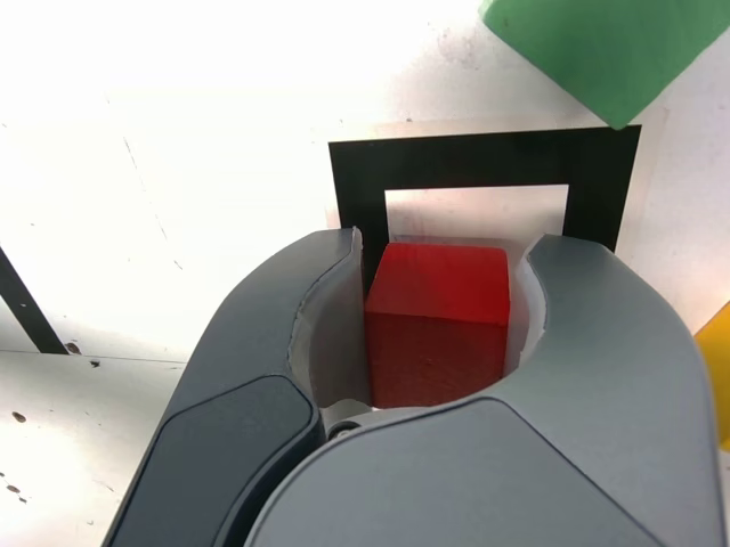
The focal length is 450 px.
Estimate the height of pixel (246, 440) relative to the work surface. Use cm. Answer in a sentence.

Its height is 11.1 centimeters.

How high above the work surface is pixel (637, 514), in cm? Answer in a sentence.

It's 11.6 centimeters up.

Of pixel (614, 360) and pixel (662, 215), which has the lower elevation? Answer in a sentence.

It's pixel (662, 215).

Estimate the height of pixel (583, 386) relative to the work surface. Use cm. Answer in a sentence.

It's 9.8 centimeters up.

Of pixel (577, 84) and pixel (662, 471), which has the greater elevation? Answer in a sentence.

It's pixel (662, 471).

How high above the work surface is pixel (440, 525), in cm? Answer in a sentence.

Its height is 12.1 centimeters.

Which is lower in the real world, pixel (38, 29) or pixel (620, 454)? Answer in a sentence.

It's pixel (38, 29).

